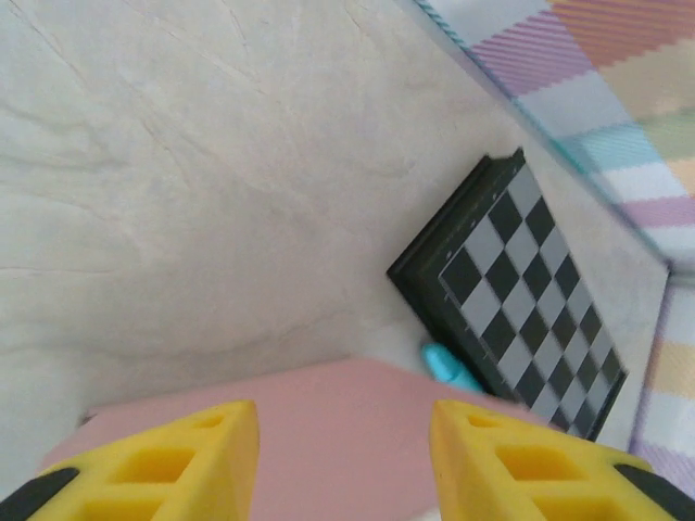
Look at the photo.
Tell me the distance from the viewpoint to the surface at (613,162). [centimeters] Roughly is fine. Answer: About 53 centimeters.
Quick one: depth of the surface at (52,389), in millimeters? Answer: I'd say 249 millimeters.
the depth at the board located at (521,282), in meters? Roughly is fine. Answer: 0.42 meters.
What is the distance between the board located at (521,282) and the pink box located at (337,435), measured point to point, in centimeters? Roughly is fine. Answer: The distance is about 28 centimeters.
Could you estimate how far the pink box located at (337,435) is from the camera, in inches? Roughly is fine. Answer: 9 inches from the camera.
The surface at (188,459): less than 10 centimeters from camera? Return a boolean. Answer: True
